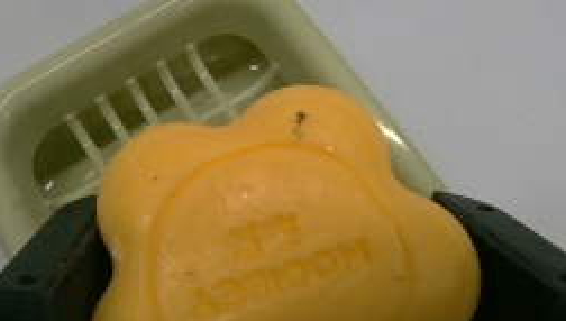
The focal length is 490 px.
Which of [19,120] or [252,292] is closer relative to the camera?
[252,292]

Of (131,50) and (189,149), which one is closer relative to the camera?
(189,149)

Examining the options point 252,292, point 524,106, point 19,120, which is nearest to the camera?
point 252,292

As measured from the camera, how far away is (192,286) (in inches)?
2.42

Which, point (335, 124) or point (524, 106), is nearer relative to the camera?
point (335, 124)

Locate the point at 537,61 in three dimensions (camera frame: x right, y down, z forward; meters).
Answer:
(0.074, -0.029, 0.156)

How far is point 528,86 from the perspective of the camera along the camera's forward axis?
0.153 m

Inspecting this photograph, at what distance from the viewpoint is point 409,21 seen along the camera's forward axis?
156mm

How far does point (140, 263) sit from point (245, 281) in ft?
0.047

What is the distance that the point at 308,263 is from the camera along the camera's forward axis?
0.209ft

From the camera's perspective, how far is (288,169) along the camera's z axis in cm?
6.6

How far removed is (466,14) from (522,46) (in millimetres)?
19

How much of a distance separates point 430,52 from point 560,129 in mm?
42

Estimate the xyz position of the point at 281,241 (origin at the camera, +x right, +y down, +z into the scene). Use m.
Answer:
(0.000, 0.011, 0.064)

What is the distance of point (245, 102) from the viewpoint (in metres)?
0.126

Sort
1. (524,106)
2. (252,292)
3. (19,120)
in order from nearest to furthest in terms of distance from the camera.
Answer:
(252,292) → (19,120) → (524,106)

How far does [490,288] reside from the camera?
8.0cm

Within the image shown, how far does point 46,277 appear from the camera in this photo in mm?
62

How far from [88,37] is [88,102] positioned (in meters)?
0.015

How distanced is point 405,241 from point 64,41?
0.399ft

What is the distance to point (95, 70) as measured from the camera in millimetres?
112

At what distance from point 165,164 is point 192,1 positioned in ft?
0.203

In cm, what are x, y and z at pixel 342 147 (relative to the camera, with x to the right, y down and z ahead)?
(0.8, -0.2, 7.2)
